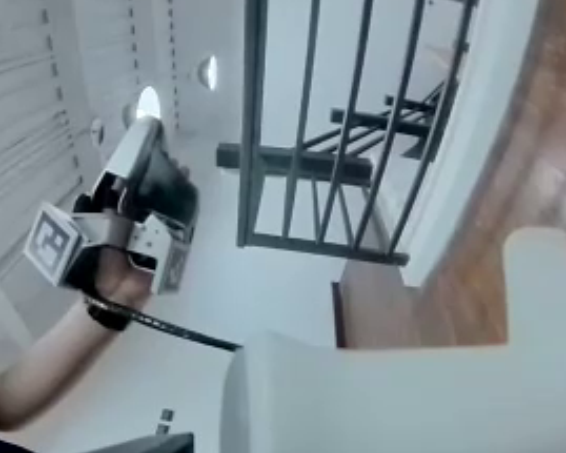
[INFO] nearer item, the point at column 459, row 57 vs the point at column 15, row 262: point at column 459, row 57
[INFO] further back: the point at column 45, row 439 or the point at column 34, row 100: point at column 34, row 100
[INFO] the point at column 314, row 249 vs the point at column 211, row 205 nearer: point at column 314, row 249
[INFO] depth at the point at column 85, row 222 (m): 0.26
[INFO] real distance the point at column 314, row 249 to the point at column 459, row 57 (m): 1.00
